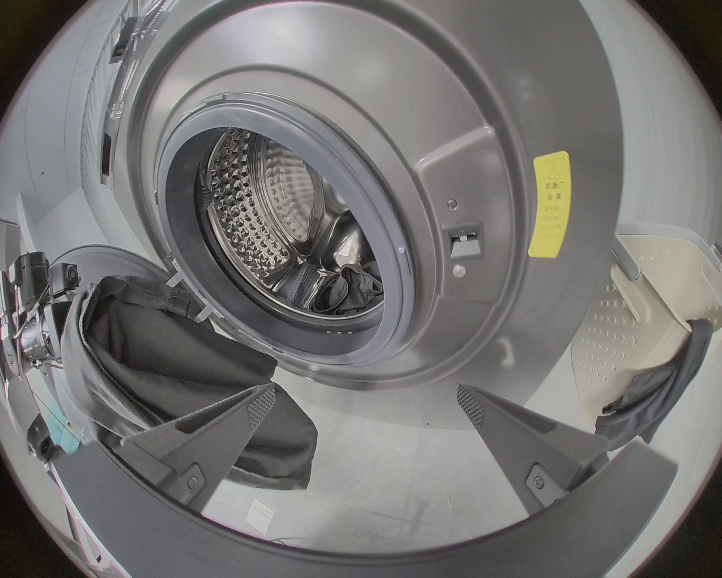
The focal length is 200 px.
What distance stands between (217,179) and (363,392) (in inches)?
20.75

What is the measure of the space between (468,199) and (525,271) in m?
0.055

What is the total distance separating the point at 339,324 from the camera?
31.3 cm

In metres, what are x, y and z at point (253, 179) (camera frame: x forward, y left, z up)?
(0.406, 0.269, 0.271)

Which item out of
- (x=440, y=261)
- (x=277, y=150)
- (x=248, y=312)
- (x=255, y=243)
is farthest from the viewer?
(x=255, y=243)

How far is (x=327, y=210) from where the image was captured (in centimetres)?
42.3

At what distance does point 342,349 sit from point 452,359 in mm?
145

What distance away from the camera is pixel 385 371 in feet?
0.795

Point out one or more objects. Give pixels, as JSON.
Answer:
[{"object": "dark cloth", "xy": [662, 391]}]

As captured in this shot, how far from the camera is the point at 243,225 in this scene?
0.419m

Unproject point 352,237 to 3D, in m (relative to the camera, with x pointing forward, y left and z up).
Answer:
(0.490, 0.025, 0.132)

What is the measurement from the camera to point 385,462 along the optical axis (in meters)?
0.362

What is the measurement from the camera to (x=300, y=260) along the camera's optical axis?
544 mm

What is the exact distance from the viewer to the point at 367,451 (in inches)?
15.50

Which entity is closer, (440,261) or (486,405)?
(486,405)

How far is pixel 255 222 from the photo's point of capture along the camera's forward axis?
44.8 cm

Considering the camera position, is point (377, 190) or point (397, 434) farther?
point (397, 434)

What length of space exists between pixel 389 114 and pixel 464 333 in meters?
0.162
